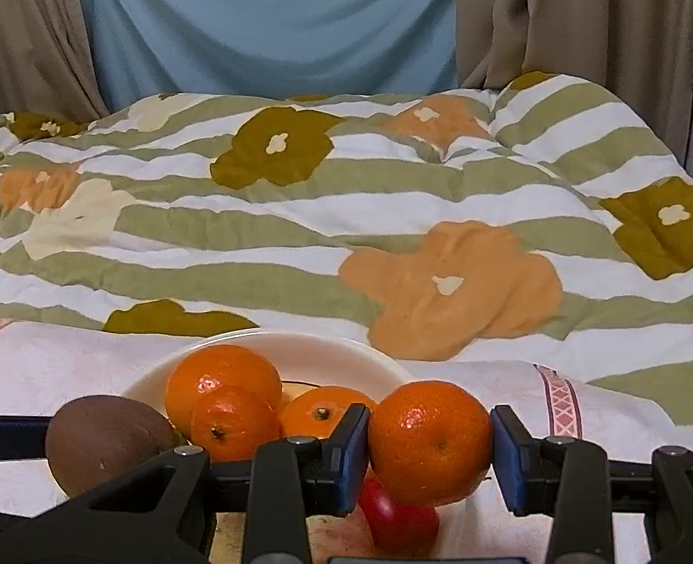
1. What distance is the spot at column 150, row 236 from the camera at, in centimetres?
Roughly 80.7 cm from the viewpoint.
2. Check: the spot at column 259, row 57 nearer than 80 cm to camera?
No
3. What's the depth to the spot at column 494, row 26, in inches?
38.8 in from the camera.
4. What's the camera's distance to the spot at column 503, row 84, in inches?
The spot at column 503, row 84 sits about 43.8 in away.
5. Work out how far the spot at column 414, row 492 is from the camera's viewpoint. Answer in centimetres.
Depth: 12.2 cm.
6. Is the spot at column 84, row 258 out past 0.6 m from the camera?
Yes
